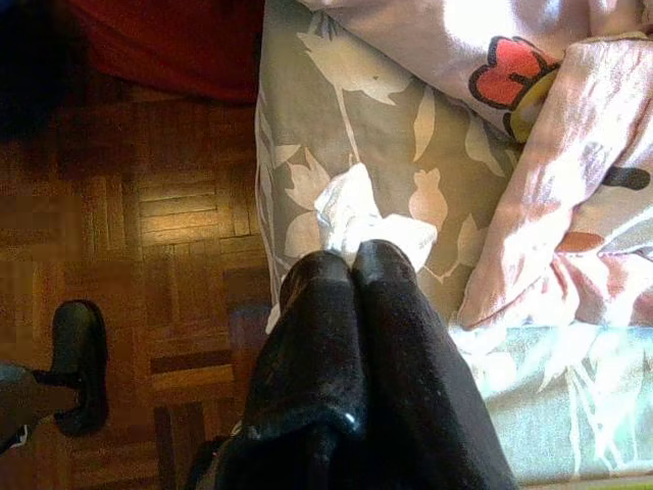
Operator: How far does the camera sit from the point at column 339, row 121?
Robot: About 24.5 cm from the camera.
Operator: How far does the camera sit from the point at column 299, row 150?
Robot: About 25.4 cm from the camera.
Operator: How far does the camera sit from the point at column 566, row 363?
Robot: About 24.2 cm from the camera.
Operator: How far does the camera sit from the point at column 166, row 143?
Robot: About 68.3 cm from the camera.
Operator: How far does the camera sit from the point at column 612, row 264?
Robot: About 23.6 cm from the camera.
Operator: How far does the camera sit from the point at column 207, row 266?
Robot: About 67.7 cm from the camera.
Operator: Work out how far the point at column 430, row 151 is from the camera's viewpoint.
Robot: Maybe 24.5 cm.
